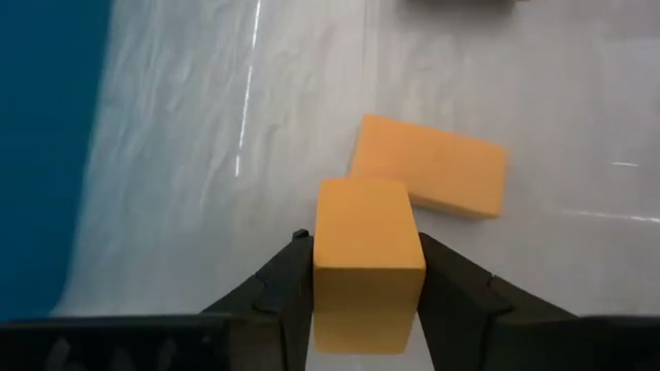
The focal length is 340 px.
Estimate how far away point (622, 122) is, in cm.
16.6
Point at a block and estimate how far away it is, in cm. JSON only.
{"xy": [369, 267], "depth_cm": 8.8}
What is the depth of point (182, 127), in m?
0.147
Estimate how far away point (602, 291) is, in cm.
15.1
